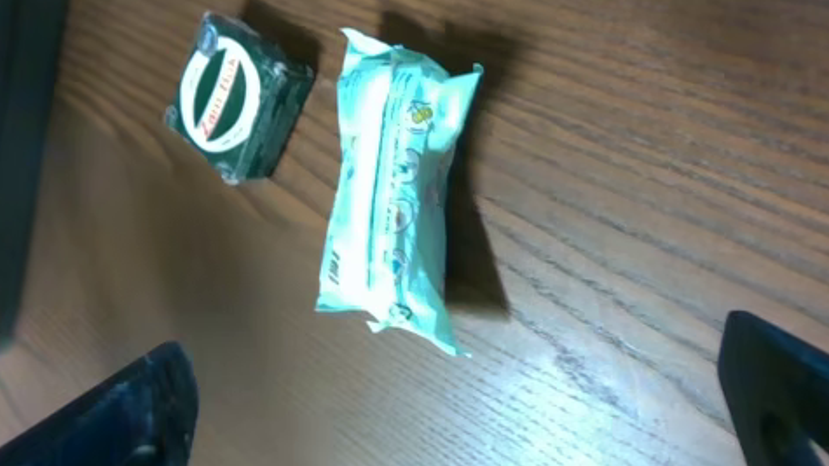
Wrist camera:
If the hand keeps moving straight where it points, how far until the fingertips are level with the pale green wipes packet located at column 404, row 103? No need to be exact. 12 cm.
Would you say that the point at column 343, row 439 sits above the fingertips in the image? No.
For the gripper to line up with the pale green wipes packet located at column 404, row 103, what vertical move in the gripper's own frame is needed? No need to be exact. Up: 1 cm.
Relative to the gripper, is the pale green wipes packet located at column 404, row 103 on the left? Yes.
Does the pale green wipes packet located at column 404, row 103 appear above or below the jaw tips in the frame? Above.
